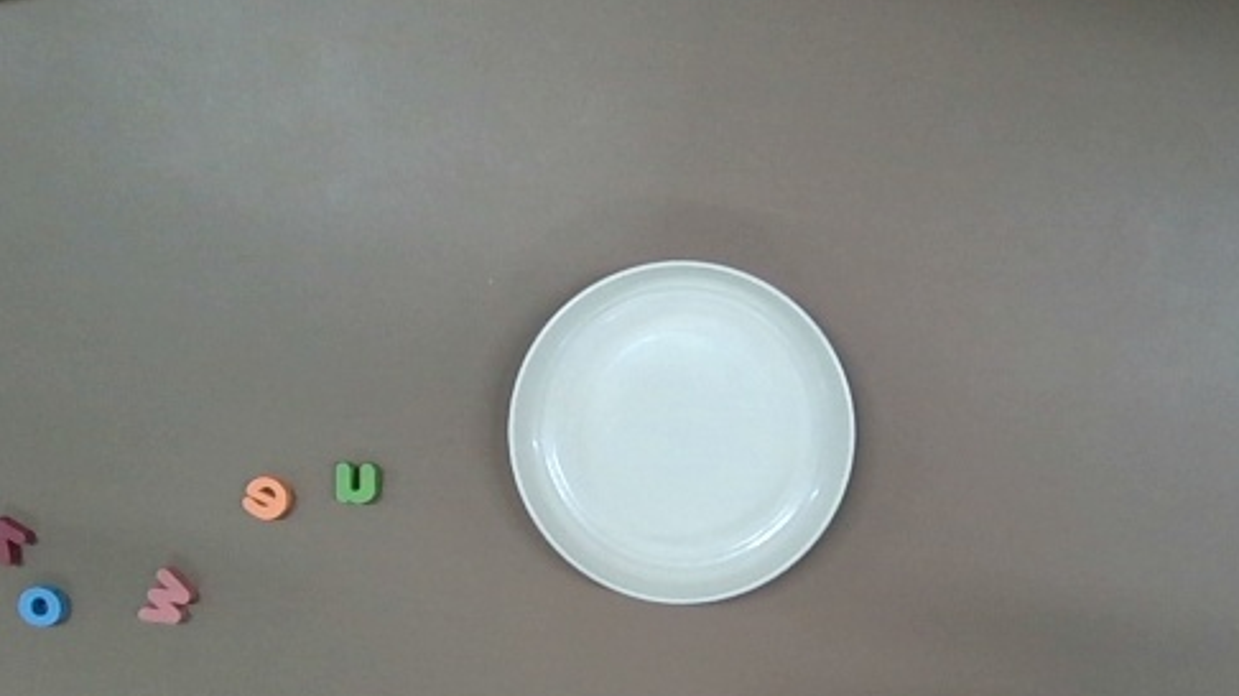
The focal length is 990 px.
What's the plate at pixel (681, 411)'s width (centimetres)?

19.9 centimetres

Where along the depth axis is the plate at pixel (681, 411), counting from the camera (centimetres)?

58.3 centimetres

